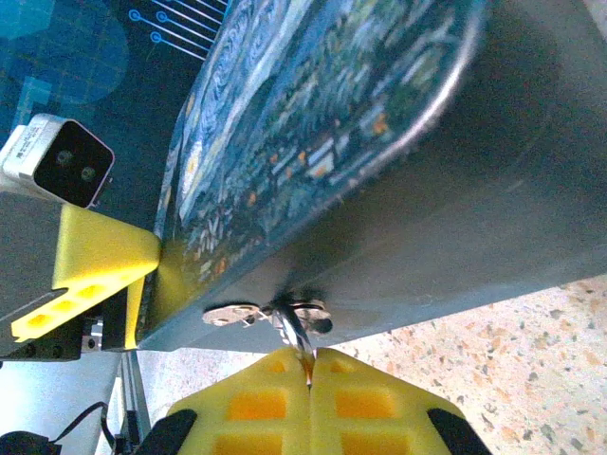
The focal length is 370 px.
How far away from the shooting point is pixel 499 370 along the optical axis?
9.9 centimetres

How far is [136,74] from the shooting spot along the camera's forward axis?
2.058 feet

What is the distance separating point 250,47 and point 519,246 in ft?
0.283

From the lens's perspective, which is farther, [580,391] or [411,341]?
[411,341]

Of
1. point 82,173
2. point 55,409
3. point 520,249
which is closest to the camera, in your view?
point 520,249

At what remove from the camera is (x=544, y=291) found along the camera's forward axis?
0.094 meters

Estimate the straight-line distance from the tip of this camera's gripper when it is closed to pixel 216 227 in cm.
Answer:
4.3

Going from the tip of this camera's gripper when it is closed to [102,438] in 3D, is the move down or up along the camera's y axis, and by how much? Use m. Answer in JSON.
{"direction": "down", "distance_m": 0.325}

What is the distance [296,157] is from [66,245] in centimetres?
11.5

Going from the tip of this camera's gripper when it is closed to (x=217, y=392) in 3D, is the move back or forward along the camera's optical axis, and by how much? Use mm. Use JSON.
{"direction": "back", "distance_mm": 24}

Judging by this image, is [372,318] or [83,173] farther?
[83,173]

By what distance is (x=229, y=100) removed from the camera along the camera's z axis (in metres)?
0.113

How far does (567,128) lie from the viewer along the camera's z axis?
4.7cm

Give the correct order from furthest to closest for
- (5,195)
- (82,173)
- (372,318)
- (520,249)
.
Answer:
(82,173)
(5,195)
(372,318)
(520,249)

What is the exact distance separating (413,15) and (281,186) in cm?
3.3

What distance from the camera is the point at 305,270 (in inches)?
2.87

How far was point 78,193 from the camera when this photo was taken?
0.719 feet

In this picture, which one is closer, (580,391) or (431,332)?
(580,391)

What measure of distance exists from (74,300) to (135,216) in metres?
0.557

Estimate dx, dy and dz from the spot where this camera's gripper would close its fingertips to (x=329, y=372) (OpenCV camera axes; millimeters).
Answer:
(4, -5, -15)

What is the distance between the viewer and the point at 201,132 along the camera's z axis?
0.138m

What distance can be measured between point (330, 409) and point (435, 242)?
0.034 metres

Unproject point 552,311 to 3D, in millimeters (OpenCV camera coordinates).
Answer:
(61, 20, 91)

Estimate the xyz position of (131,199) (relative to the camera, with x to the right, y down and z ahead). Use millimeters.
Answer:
(-305, -56, 650)

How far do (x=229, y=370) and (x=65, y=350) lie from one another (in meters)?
0.099

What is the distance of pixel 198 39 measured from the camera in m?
0.666

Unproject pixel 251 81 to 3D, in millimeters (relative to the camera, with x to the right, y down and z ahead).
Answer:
(-14, -39, 96)
